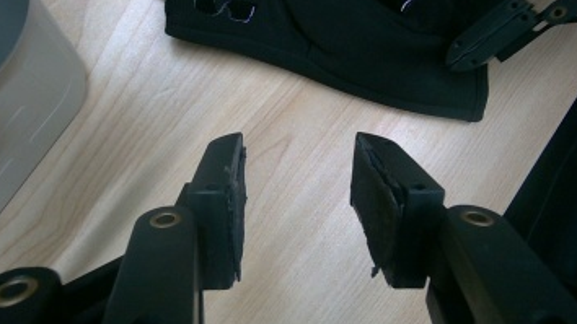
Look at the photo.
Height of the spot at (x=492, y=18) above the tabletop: 3.8 cm
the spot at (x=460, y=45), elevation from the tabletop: 2.2 cm
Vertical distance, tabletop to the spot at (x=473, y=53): 2.5 cm
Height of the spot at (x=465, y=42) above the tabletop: 2.6 cm
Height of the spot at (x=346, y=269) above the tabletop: 0.0 cm
